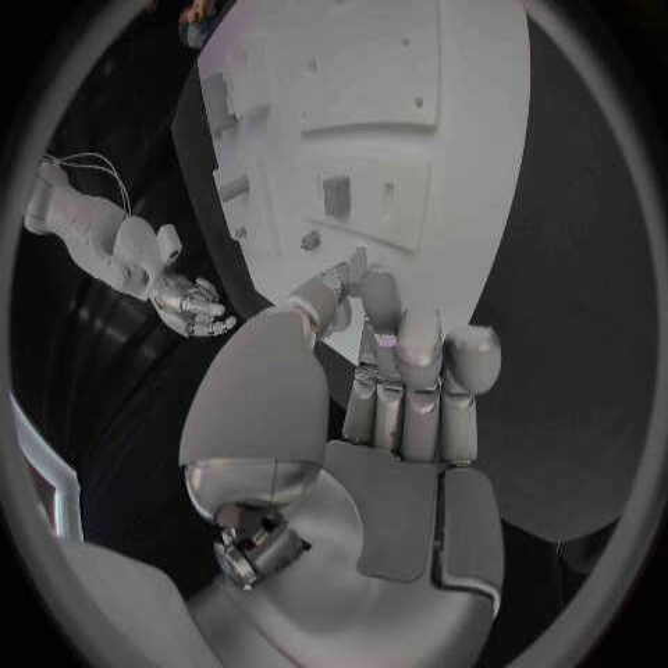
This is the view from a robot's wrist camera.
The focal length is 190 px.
Tell me if the point at <436, 194> is beyond 200 mm from the camera. Reply YES or NO.

NO.

Find the depth of the point at <415, 137>. Report lengths in millimetres. Roughly is fine. Reply in plain English.

About 90 mm.

How far is the point at <415, 137> located from the point at <191, 188> in millimetres? Roughly is fine. Reply in plain English.

approx 578 mm

In terms of distance from the camera, by what margin does the point at <185, 362> exceed the point at <279, 299> in millimetres? Roughly is fine. Reply in plain English.

Estimated 726 mm.

Please tell me the depth of the point at <256, 231> as seen from the camera. Report lengths in millimetres. Roughly is fine. Reply in plain English.

I'd say 237 mm.

the depth at the point at <191, 188> in millimetres? Roughly is fine. Reply in plain English.

It's about 373 mm away.

How far is the point at <263, 295> from where the picture was taken in millimetres? Roughly is fine. Reply in plain English.

Looks like 363 mm.

Judging from the image, how far is the point at <436, 194> from the point at <279, 299> in millimetres? Roughly is fine. Reply in plain English.

284 mm

